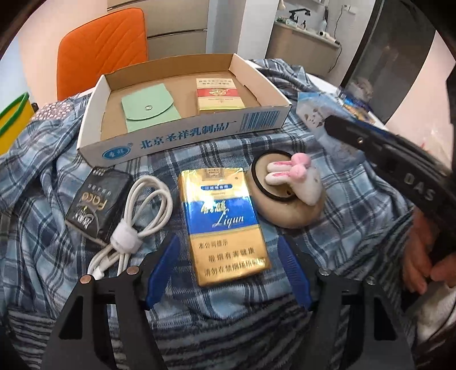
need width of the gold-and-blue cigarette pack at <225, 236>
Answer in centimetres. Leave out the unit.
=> 5.1
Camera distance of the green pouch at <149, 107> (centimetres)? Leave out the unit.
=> 19.8
